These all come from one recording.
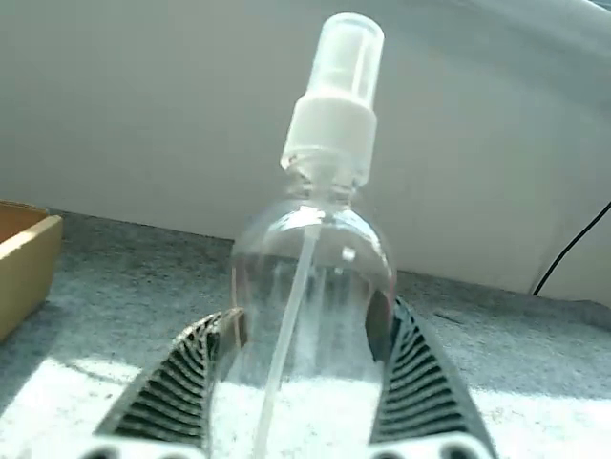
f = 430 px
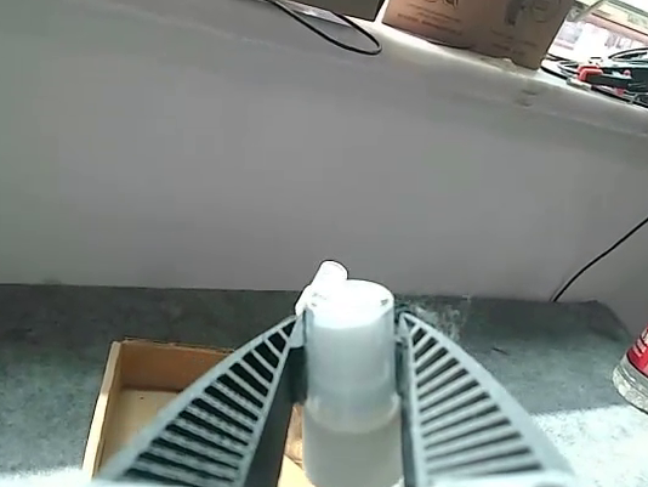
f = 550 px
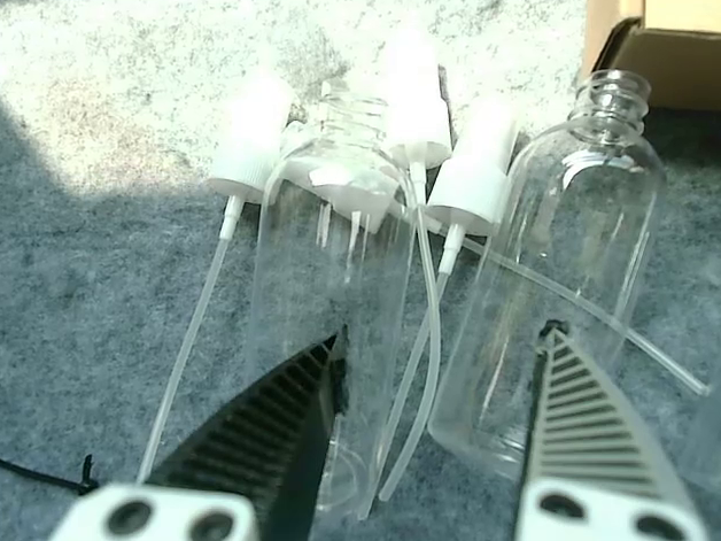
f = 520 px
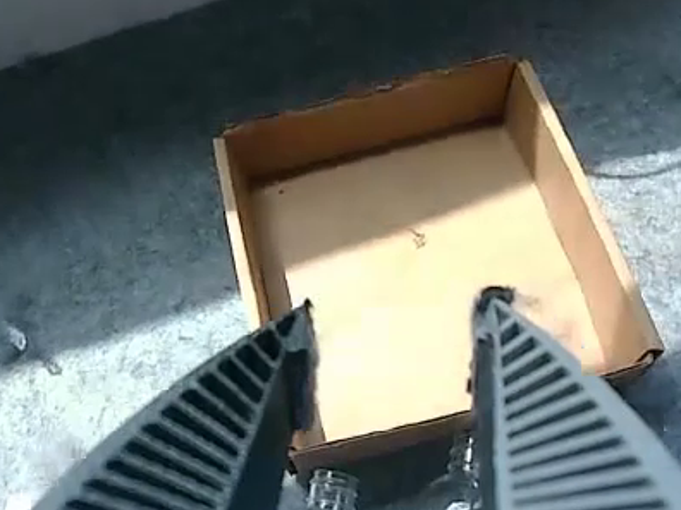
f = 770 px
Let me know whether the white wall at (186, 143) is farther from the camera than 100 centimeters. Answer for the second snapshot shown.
No

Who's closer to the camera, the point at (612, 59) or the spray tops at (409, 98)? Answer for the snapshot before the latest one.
The point at (612, 59)

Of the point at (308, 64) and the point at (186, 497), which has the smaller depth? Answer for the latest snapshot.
The point at (186, 497)

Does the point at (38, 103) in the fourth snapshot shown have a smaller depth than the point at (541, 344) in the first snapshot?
No

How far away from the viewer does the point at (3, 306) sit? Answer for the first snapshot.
16.1 centimeters

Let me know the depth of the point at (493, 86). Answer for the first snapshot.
38.1 centimeters

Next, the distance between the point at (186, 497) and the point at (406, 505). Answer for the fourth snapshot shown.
24.8 centimeters

